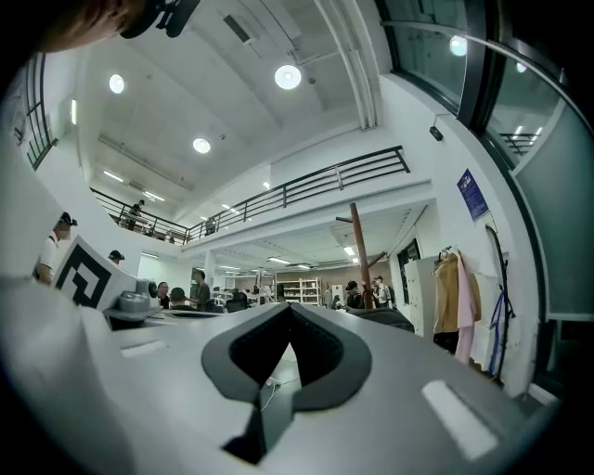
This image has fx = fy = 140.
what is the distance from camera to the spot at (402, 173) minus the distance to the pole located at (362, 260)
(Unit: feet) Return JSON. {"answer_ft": 4.9}
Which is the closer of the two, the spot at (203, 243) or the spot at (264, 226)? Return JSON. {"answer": "spot at (264, 226)"}
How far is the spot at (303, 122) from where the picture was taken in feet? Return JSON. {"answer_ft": 11.5}
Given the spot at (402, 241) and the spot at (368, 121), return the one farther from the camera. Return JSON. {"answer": "spot at (402, 241)"}
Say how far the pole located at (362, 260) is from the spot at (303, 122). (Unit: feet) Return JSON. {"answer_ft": 14.9}
